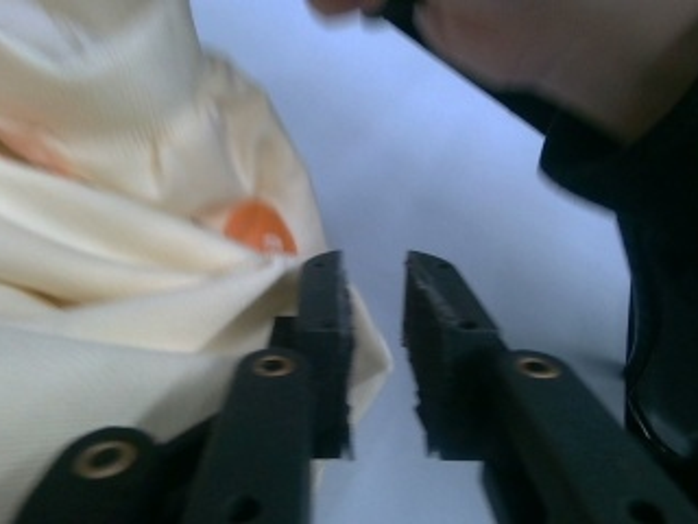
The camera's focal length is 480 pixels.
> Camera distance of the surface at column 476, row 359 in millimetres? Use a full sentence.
In camera coordinates, the surface at column 476, row 359 has a depth of 76 millimetres.
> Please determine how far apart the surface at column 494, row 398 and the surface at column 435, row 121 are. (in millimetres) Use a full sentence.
Between the surface at column 494, row 398 and the surface at column 435, row 121, the distance is 289 millimetres.
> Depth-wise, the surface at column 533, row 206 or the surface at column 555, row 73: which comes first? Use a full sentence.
In the depth comparison of the surface at column 533, row 206 and the surface at column 555, row 73, the closer one is the surface at column 555, row 73.
